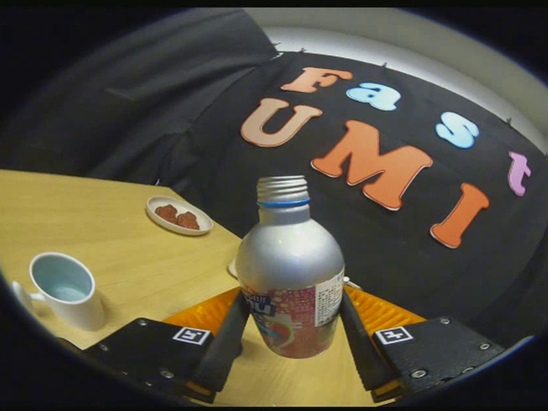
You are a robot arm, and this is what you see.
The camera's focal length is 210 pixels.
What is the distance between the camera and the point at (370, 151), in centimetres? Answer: 66.6 centimetres
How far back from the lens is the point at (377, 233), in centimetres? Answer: 64.9 centimetres
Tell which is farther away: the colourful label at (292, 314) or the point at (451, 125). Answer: The point at (451, 125)
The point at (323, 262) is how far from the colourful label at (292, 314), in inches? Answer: 1.5 inches
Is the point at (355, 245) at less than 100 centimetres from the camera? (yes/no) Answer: Yes
